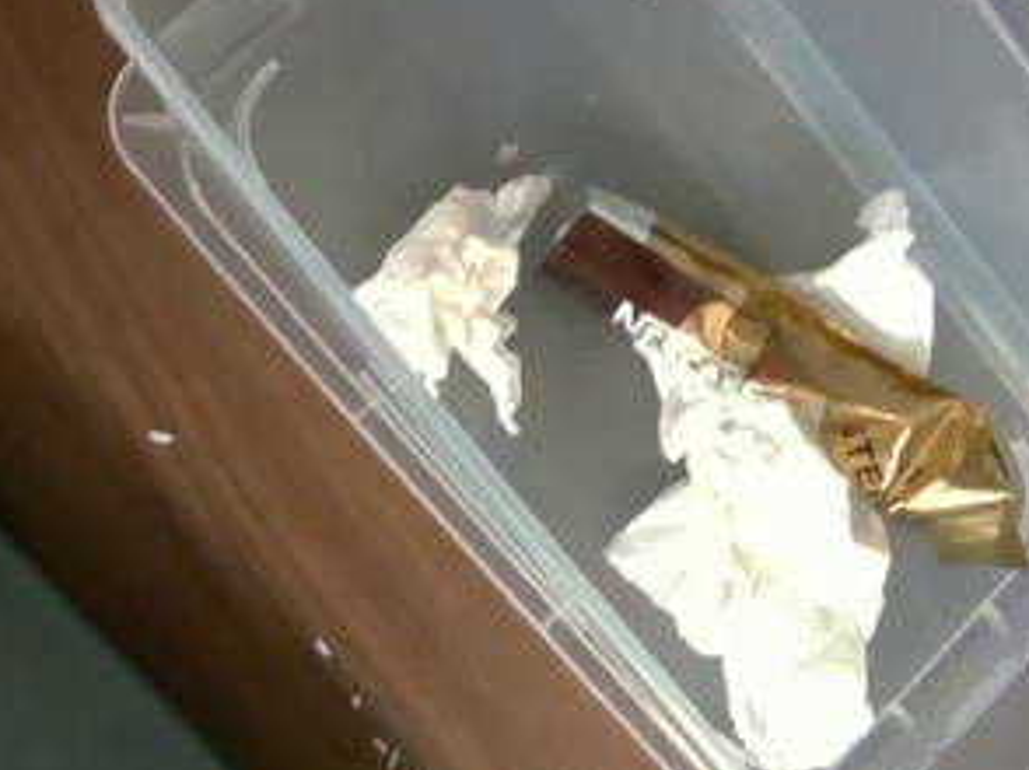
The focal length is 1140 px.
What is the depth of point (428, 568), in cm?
34.5
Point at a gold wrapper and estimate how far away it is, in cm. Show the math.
Pixel: (904, 435)
Endpoints: (587, 213), (1017, 527)
Span in pixels = √((1017 − 587)² + (527 − 213)²) = 532 px
Actual span ≈ 15.6 cm
Depth = focal length × actual span ÷ span in pixels = 1140 × 15.6 ÷ 532 = 33.4 cm
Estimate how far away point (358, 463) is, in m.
0.34
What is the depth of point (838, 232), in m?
0.38
